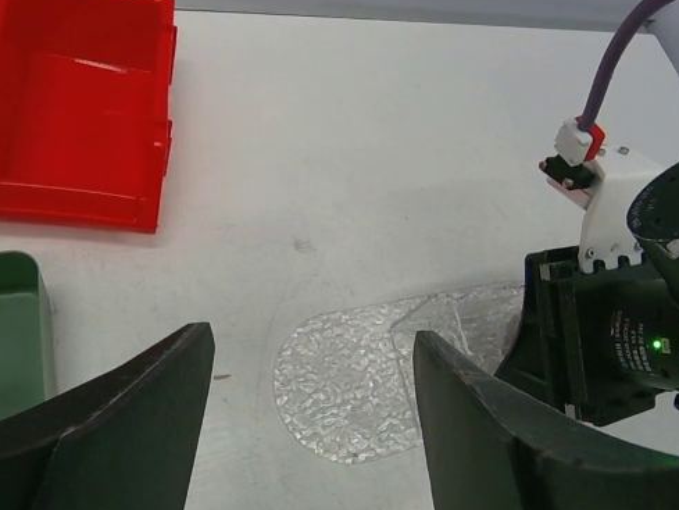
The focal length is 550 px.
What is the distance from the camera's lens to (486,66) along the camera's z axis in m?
0.642

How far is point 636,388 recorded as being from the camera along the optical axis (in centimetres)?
30.1

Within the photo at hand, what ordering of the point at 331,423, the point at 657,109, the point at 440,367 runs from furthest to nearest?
the point at 657,109, the point at 331,423, the point at 440,367

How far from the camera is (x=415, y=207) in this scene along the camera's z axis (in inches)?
20.31

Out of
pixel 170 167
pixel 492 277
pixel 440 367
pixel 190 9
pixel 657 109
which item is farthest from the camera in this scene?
pixel 657 109

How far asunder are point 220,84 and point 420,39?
0.247m

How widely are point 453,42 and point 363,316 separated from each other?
36.9cm

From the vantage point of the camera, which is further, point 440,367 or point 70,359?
point 70,359

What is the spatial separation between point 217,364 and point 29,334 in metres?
0.127

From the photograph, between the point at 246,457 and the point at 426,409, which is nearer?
the point at 426,409

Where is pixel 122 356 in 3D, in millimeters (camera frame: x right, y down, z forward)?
(-151, 71, 373)

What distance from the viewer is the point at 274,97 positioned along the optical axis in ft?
1.698

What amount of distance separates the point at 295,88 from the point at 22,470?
0.506 m

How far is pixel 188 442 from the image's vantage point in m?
0.125

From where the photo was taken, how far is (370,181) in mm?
512

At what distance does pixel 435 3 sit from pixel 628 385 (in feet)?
1.767

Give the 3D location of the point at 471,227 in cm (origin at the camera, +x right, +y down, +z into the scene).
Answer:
(12.6, -2.6, 52.9)

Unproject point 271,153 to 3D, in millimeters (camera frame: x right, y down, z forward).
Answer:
(-61, -90, 488)

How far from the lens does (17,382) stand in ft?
1.125

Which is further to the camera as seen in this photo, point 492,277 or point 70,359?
point 492,277

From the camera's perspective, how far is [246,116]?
1.630ft

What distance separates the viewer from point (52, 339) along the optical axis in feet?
1.172

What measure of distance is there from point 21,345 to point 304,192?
0.250 metres
